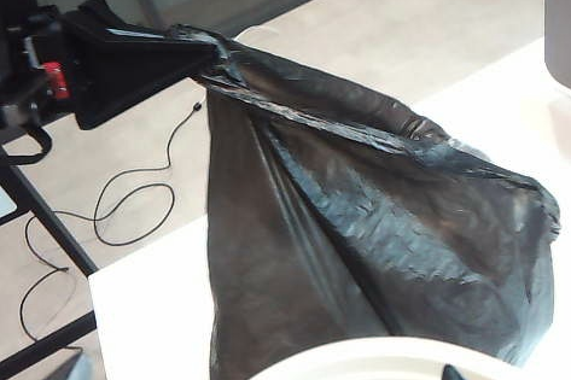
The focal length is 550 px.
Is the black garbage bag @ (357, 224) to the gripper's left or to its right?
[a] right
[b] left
a
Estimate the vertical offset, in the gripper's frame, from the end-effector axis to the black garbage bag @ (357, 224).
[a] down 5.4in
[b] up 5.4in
a
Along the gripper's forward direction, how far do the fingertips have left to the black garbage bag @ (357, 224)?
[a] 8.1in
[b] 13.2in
a
